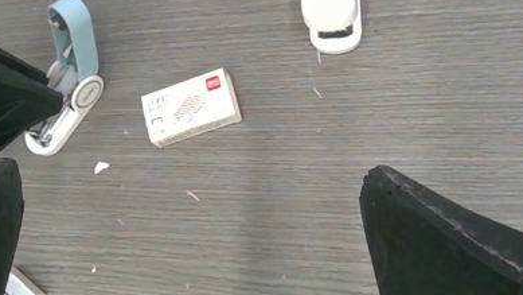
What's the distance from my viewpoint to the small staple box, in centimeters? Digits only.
34.2
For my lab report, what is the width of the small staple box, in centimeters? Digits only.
3.3
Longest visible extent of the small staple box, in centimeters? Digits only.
5.5
